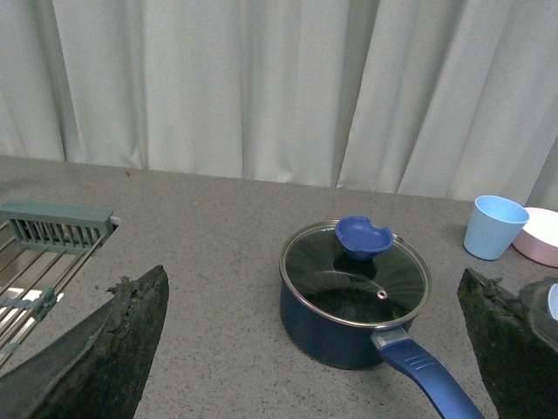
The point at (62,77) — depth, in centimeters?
66.7
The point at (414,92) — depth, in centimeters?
61.3
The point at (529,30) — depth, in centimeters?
54.3
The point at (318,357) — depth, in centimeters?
37.7
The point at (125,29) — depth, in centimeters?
60.3
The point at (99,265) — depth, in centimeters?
49.8
